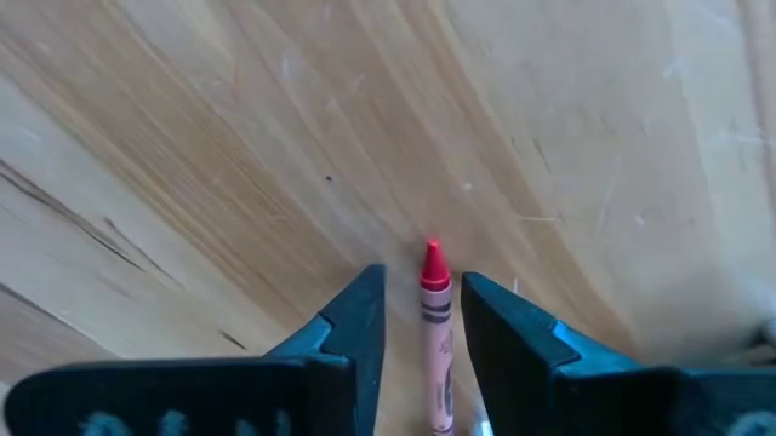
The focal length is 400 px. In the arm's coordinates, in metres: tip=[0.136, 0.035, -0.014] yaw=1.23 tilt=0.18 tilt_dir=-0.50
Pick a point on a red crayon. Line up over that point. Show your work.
Red crayon: pixel (434, 276)
Where the gripper would land: (433, 285)
Error right in the image ≈ 0.000 m
Error up in the image ≈ 0.005 m
Image right, in the arm's axes = (cos(yaw), sin(yaw)) = (cos(1.23), sin(1.23)) = (0.334, 0.942)
Image up, in the arm's axes = (-sin(yaw), cos(yaw)) = (-0.942, 0.334)
Move = error right × image right + error up × image up = 0.000 × (0.334, 0.942) + 0.005 × (-0.942, 0.334) = (-0.005, 0.002) m
Goal = tip + move = (0.136, 0.035) + (-0.005, 0.002) = (0.131, 0.037) m
Length of the move = √((-0.005)² + 0.002²) = 0.005 m
Lined up before the move (within 0.02 m)? 0.005 < 0.02, so yes
